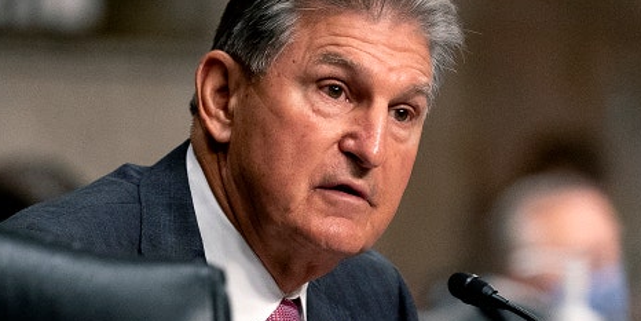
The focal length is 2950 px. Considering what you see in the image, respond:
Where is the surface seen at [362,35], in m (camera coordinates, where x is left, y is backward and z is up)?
(-0.06, -4.07, 0.17)

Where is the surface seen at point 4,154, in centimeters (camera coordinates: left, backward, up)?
(129, -1211, 2)

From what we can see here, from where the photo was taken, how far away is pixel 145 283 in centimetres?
245

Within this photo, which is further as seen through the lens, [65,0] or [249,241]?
[65,0]

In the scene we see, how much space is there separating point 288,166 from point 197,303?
1.60m

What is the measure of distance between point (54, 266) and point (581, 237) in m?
6.11

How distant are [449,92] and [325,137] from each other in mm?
10074

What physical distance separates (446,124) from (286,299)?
9.92 meters

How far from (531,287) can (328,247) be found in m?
4.15

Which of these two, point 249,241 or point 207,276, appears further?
point 249,241

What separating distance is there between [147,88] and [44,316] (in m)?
10.2

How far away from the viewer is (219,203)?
4277 millimetres

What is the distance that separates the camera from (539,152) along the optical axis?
46.4 feet

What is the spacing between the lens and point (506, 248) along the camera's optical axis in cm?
945

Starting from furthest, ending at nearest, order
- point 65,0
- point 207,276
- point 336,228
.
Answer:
point 65,0
point 336,228
point 207,276

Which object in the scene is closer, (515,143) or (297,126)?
(297,126)

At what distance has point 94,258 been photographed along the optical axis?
248 cm

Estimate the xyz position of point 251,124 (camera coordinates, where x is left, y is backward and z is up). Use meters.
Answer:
(0.10, -4.15, 0.05)

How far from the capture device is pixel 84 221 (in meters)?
3.92

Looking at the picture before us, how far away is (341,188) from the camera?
405 centimetres

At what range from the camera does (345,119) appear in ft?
13.2

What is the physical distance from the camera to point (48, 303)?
2.42 m

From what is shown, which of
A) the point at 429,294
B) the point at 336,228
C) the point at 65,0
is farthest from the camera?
the point at 65,0
